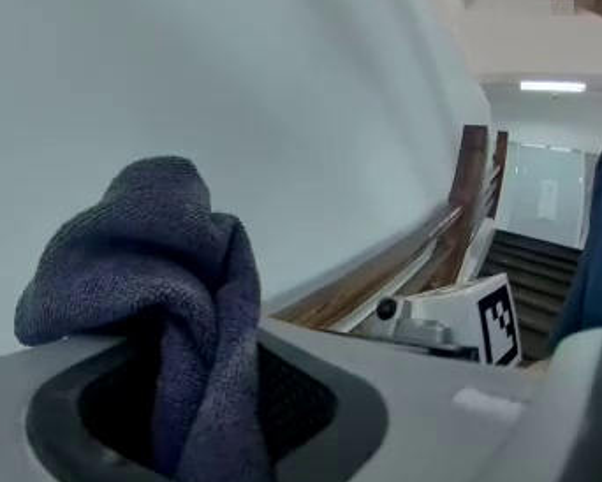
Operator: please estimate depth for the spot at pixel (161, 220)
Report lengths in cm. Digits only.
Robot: 7.9
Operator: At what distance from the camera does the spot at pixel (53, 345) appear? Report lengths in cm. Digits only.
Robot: 5.6
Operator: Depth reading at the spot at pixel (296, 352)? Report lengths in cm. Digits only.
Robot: 8.0
